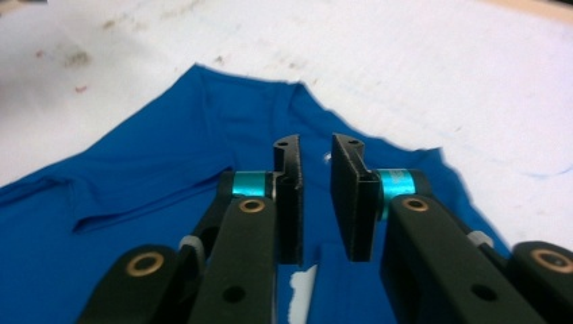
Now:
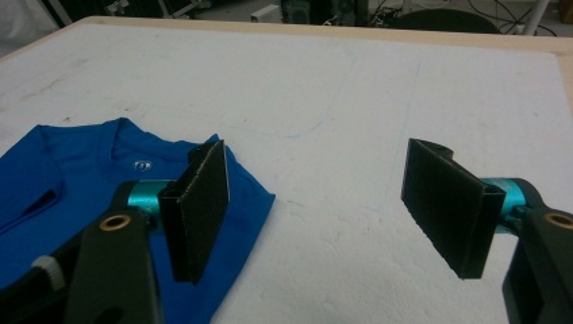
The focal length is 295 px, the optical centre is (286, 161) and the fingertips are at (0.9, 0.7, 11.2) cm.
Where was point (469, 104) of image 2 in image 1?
out of view
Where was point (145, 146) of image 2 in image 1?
[329, 130]
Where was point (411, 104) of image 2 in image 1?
out of view
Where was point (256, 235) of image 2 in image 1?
out of view
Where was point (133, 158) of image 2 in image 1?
[316, 144]
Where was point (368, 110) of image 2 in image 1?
out of view
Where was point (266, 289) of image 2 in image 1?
out of view
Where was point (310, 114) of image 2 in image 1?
[556, 145]
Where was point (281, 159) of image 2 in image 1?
[525, 208]
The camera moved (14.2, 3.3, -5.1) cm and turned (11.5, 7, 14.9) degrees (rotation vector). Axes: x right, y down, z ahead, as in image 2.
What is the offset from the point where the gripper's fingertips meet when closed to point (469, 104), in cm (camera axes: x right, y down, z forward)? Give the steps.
Same point in image 1: out of view, so can't triangulate
Estimated depth ≈ 26.5 cm
Right of the camera ≈ 16.7 cm
Down from the camera ≈ -5.2 cm
Offset = (right, down, depth) − fingertips = (16.7, -5.2, 26.5) − (0.9, 0.7, 11.2) = (15.8, -5.9, 15.3) cm
Is that point where the fingertips would close? no
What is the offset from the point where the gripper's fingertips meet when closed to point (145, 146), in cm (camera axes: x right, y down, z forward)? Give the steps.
Same point in image 1: (329, 130)
Lens distortion: small
Without the rotation = (329, 130) rotated by (-11.5, -7, -14.9) degrees = (291, 184)
Shift in x = 291 − 145 = 146 px
Pixels from centre = 291 − 286 = 5 px
Depth = (focal length × move right − pixels from centre × move ahead) ÷ shift = (295 × 14.2 − 5 × (-5.1)) ÷ 146 = (4189 − (-25.5)) ÷ 146 = 4214.5 ÷ 146 = 28.9 cm
Right of the camera = (x − centre x) × depth ÷ focal length = (145 − 286) × 28.9 ÷ 295 = -13.8 cm
Down from the camera = (y − centre y) × depth ÷ focal length = (146 − 161) × 28.9 ÷ 295 = -1.5 cm
Offset = (right, down, depth) − fingertips = (-13.8, -1.5, 28.9) − (0.9, 0.7, 11.2) = (-14.7, -2.2, 17.7) cm
Is that point where the fingertips would close? no
